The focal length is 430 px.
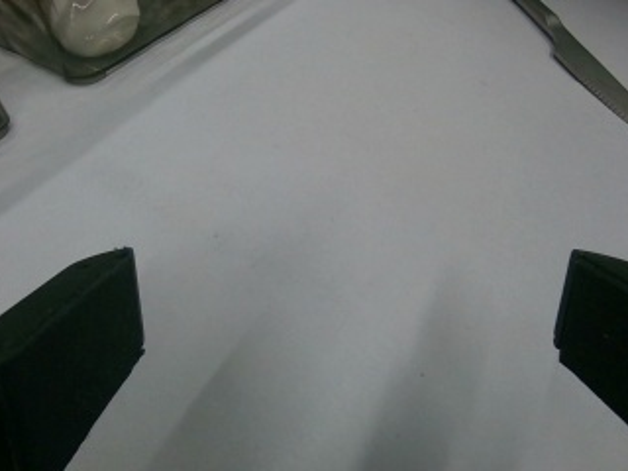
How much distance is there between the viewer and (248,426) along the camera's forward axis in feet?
0.377

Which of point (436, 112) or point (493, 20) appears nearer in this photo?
point (436, 112)

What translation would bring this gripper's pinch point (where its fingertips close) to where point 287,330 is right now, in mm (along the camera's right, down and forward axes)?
(-17, 22, 19)

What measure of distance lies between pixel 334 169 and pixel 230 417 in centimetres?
10.3

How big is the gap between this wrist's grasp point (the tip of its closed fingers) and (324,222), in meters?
0.048

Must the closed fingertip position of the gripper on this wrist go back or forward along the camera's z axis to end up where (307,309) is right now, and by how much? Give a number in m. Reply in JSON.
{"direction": "forward", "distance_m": 0.024}

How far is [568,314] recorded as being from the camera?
0.286 feet

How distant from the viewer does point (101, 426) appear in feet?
0.363

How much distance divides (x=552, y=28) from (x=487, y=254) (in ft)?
0.622

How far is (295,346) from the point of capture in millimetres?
130

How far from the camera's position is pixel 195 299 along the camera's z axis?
0.135 meters

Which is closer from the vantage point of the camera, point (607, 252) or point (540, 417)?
point (540, 417)

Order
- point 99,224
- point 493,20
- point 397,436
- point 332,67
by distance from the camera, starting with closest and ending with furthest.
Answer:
point 397,436
point 99,224
point 332,67
point 493,20

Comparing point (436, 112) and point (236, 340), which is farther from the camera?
point (436, 112)

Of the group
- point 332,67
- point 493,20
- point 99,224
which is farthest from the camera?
point 493,20

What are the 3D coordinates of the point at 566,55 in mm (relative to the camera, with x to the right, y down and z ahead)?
(146, -104, 246)

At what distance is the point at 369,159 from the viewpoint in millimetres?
182

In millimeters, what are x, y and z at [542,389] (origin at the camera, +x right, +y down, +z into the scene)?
(70, 47, 130)

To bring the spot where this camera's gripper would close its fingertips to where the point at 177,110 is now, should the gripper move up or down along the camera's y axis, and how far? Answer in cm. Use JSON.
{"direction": "up", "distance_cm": 6.3}

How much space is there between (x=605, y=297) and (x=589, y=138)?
16.5cm

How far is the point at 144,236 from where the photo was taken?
14.7 centimetres

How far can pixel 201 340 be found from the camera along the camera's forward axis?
128 millimetres

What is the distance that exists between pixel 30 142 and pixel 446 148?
0.175 metres

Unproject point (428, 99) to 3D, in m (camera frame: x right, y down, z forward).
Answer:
(0.057, -0.068, 0.213)

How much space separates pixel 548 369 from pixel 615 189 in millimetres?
102

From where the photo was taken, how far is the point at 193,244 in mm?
148

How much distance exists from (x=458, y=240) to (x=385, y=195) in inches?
1.30
